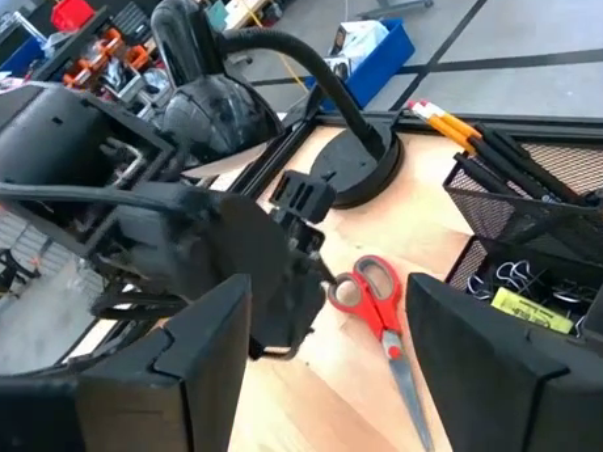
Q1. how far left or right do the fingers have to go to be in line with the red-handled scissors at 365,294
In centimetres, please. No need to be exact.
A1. 6 centimetres to the right

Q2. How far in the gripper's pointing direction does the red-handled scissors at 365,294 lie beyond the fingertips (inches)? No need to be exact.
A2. 10 inches

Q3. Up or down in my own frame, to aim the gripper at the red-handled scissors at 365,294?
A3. down

